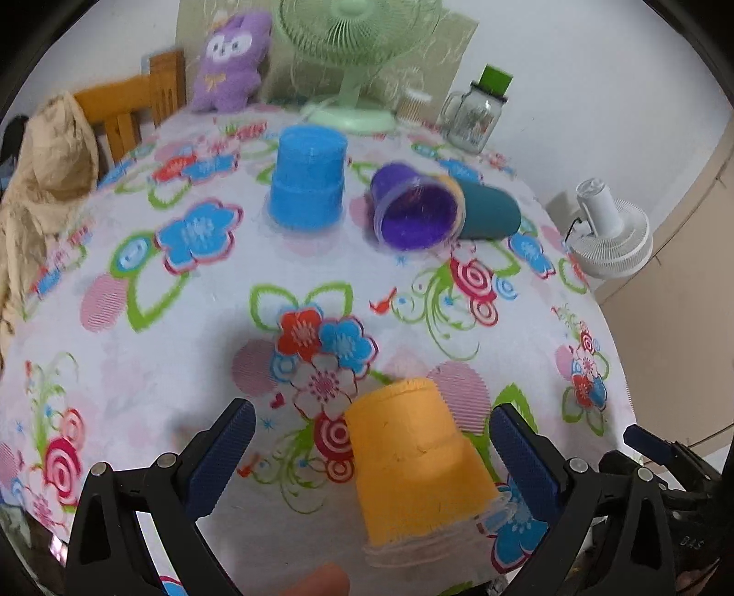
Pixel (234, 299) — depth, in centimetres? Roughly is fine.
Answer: 18 centimetres
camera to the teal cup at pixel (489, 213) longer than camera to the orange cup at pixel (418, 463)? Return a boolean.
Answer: true
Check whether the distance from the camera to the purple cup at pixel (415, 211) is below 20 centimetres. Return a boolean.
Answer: false
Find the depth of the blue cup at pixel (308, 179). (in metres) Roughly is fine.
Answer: 0.19 metres
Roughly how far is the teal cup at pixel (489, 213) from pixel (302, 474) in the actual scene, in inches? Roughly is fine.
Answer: 11 inches
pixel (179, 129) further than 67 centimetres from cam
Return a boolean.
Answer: false
